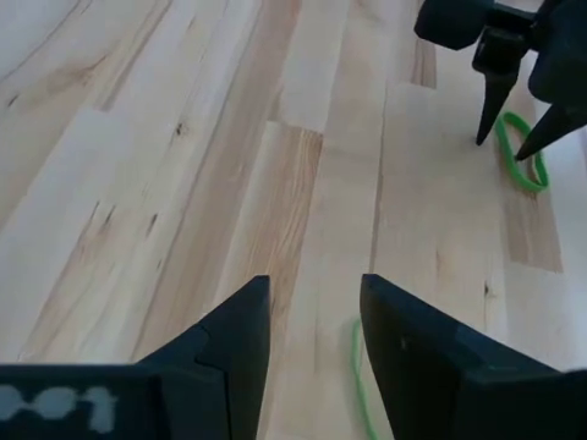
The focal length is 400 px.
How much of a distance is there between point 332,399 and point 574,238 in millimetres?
211

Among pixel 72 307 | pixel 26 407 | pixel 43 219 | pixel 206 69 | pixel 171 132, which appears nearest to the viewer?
pixel 26 407

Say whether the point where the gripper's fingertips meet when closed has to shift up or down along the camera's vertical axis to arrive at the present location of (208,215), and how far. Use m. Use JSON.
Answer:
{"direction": "up", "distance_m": 0.023}

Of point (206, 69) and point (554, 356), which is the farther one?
point (206, 69)

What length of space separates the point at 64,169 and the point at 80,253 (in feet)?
0.206

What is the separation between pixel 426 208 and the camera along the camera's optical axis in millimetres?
278

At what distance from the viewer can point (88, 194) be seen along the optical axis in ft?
0.804

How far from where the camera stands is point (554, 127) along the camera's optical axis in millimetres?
274

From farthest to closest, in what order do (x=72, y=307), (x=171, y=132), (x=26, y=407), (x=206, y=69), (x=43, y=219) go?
(x=206, y=69) → (x=171, y=132) → (x=43, y=219) → (x=72, y=307) → (x=26, y=407)

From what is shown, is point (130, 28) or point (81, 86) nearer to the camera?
point (81, 86)

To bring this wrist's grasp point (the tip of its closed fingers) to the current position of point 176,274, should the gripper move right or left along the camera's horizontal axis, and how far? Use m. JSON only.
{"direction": "left", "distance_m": 0.075}

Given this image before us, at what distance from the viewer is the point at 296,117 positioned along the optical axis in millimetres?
302

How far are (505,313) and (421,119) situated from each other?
16.0cm

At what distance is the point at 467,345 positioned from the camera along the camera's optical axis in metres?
0.067

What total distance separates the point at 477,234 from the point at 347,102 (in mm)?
140

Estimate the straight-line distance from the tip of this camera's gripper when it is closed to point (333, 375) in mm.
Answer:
123

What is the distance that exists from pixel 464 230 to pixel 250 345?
23.8cm

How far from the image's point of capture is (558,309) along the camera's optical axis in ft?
0.831

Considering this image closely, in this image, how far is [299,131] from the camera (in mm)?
296

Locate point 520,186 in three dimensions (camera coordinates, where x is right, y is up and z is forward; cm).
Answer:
(17.1, 2.5, 30.1)

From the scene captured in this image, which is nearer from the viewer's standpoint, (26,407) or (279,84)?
(26,407)

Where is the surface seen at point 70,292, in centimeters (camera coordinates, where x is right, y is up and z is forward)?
(-12.3, -4.0, 21.4)

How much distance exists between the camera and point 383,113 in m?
0.318

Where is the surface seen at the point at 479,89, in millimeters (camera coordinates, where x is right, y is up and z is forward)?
(163, 114, 350)

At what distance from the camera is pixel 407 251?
10.18 inches

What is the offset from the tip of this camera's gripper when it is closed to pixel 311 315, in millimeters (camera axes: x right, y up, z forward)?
(3, -35, 119)

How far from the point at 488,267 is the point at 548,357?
0.203ft
